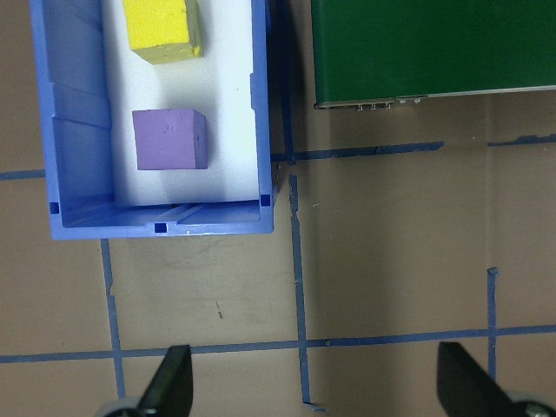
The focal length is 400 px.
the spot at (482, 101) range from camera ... 18.8 inches
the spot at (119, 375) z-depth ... 21.0 inches
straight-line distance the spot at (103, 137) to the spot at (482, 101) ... 17.3 inches
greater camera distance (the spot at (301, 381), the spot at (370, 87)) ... The spot at (301, 381)
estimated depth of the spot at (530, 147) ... 19.0 inches
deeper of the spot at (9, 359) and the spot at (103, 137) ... The spot at (9, 359)
